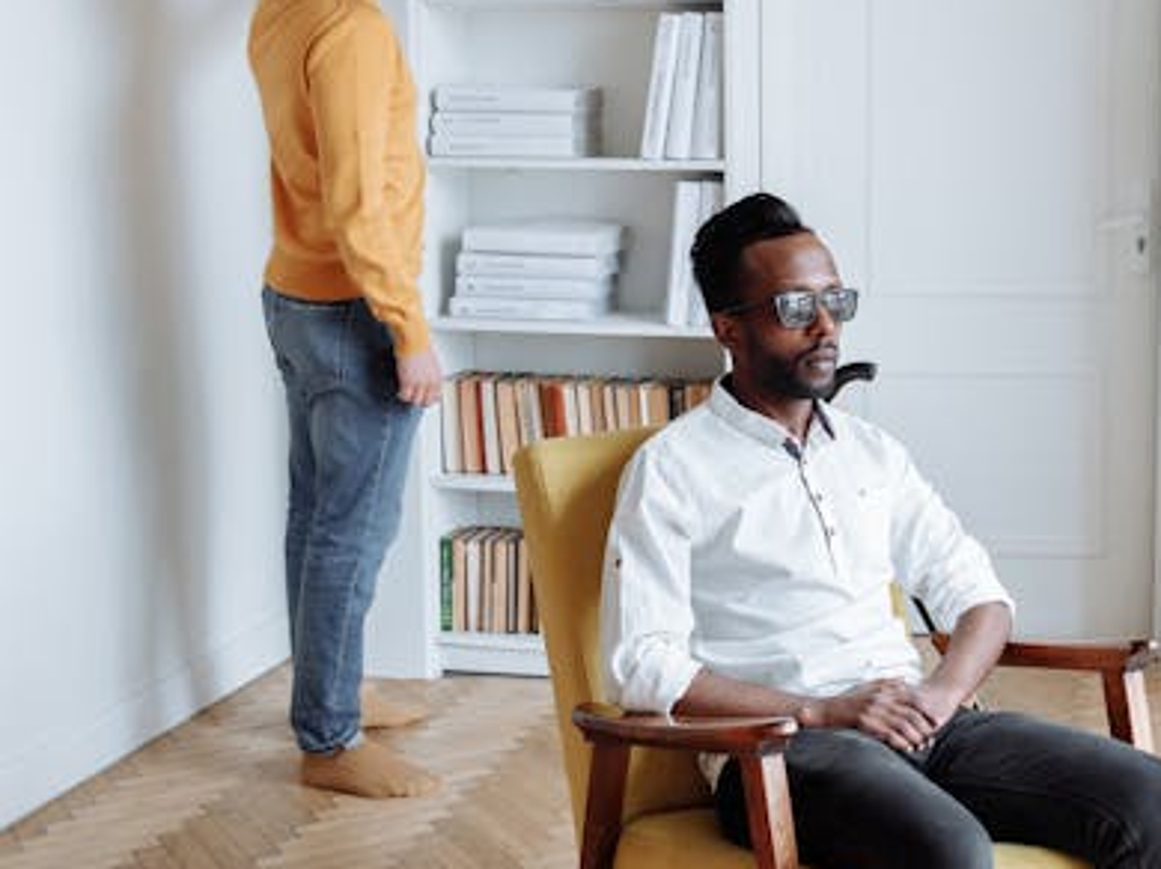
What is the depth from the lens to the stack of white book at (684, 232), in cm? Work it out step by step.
Edge pixels: (700, 178), (684, 329)
Physical span across the view ≈ 34.7 cm
Apparent span = √((700 - 684)² + (329 - 178)²) = 152 px
Focal length ≈ 2040 px
Distance = focal length × physical span / apparent span = 2040 × 34.7 / 152 = 465.7 cm
